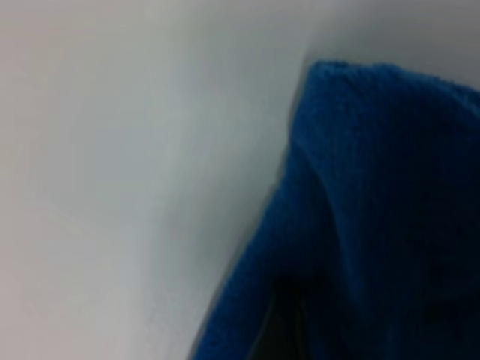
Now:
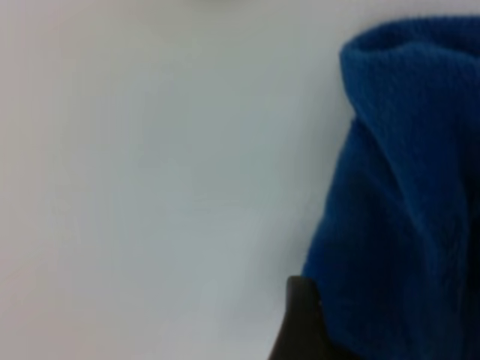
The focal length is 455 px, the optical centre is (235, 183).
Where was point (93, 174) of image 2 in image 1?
out of view
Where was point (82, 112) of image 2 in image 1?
out of view
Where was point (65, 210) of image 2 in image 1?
out of view
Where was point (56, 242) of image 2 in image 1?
out of view
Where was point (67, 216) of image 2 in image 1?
out of view
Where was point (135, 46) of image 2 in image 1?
out of view
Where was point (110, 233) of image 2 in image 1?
out of view
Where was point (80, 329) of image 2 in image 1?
out of view
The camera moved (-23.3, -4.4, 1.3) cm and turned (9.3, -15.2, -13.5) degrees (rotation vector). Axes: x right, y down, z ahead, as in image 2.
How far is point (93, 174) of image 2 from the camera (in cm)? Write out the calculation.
Same point in image 1: out of view, so can't triangulate
Estimated depth ~ 19.5 cm
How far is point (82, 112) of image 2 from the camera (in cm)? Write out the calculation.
Same point in image 1: out of view, so can't triangulate
Estimated depth ~ 19.5 cm
